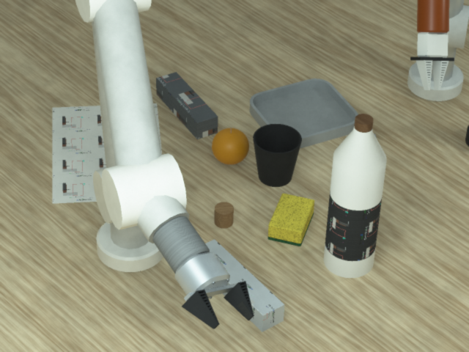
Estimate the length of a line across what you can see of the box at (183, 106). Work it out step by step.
True size ≈ 6.0 cm
Opposite edges: (175, 115), (197, 95)
Size in pixels = √((197 − 175)² + (115 − 95)²) = 30 px
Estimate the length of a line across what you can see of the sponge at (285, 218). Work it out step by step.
True size ≈ 6.8 cm
Opposite edges: (272, 215), (309, 224)
Size in pixels = √((309 − 272)² + (224 − 215)²) = 38 px
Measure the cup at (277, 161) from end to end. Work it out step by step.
True size ≈ 11.7 cm
Opposite edges: (277, 124), (277, 186)
Size in pixels = 186 − 124 = 62 px
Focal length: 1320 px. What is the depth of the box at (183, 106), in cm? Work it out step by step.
Depth = focal length × true size / size in pixels = 1320 × 6.0 / 30 = 264.0 cm
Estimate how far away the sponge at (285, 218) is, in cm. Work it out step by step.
Depth = focal length × true size / size in pixels = 1320 × 6.8 / 38 = 236.2 cm
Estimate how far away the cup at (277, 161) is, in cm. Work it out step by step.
Depth = focal length × true size / size in pixels = 1320 × 11.7 / 62 = 249.1 cm
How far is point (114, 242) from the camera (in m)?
2.284
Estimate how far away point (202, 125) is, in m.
2.562
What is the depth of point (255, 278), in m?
2.222
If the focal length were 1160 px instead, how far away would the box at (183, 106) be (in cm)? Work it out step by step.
Depth = focal length × true size / size in pixels = 1160 × 6.0 / 30 = 232.0 cm
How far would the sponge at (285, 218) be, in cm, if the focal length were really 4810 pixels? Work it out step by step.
Depth = focal length × true size / size in pixels = 4810 × 6.8 / 38 = 860.7 cm
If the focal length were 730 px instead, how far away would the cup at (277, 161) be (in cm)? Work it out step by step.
Depth = focal length × true size / size in pixels = 730 × 11.7 / 62 = 137.8 cm
